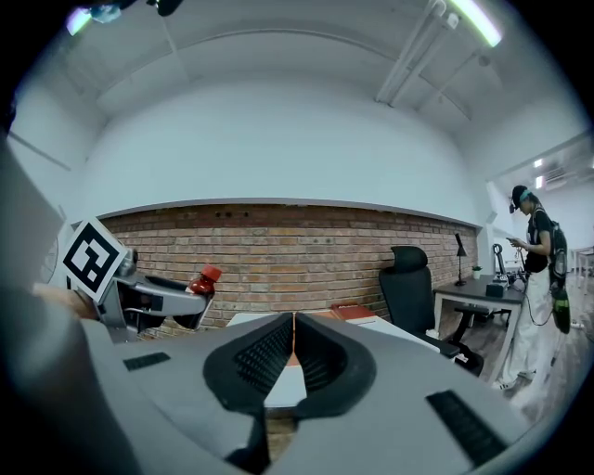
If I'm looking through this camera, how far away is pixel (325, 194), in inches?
30.7 inches
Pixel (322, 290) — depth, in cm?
84.2 centimeters
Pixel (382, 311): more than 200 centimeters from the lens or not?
No
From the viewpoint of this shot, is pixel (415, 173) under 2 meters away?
Yes
